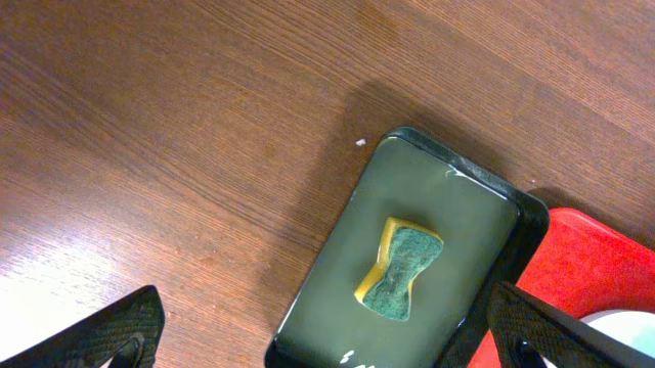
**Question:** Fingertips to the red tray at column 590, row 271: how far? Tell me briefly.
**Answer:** I estimate 16.1 inches.

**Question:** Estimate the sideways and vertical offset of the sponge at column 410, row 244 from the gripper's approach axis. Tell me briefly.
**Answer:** Move 3.2 inches to the right and 4.8 inches down.

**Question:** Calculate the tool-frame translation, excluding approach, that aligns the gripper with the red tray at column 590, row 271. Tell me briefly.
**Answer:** You'd move 11.6 inches to the right and 7.0 inches down.

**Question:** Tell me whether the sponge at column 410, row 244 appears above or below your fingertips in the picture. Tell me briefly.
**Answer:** In the picture, the sponge at column 410, row 244 is above the fingertips.

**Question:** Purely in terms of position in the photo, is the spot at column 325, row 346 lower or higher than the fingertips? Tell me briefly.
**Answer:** In the photo, the spot at column 325, row 346 appears lower than the fingertips.

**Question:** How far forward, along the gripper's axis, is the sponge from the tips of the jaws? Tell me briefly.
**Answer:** I'd say 7.6 inches.

